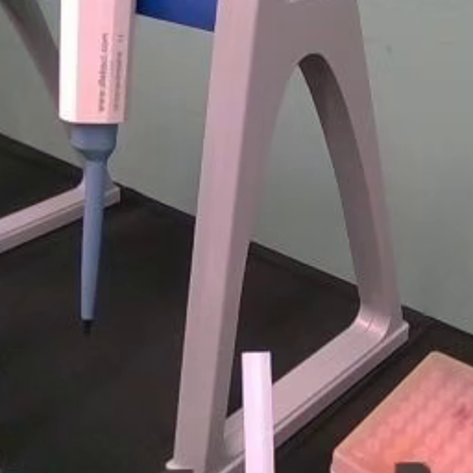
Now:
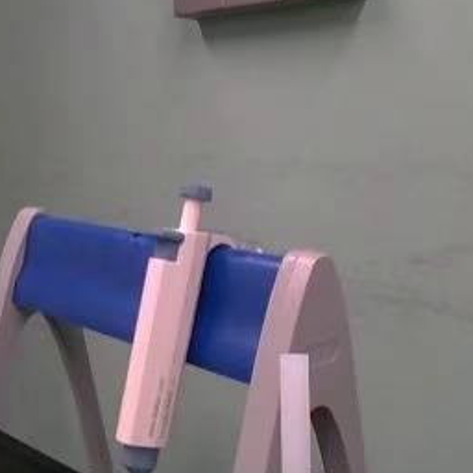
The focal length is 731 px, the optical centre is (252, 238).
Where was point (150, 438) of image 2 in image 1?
[101, 113]
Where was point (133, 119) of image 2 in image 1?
out of view
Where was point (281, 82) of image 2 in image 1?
out of view
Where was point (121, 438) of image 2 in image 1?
[64, 116]
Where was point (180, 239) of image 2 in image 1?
out of view
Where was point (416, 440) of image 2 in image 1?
[442, 108]
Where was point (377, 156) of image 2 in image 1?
out of view
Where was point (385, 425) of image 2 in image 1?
[407, 94]
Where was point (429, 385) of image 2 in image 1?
[459, 43]
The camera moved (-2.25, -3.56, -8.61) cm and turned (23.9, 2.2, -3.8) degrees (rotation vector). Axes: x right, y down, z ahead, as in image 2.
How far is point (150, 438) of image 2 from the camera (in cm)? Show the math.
In image 1: (101, 113)
Lens distortion: small
Corrected for the turn = (101, 113) rotated by (-23.9, -2.2, 3.8) degrees = (67, 412)
Parallax in x = 67 − 150 = -83 px
Pixels from centre = 67 − 252 = -185 px
Depth = (focal length × move right − pixels from centre × move ahead) / parallax = (731 × (-2.25) − (-185) × (-8.61)) / (-83) = (-1644.75 − 1592.85) / (-83) = -3237.6 / (-83) = 39.0 cm
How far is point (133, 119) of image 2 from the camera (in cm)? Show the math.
In image 1: out of view, so can't triangulate
Depth ≈ 101.3 cm
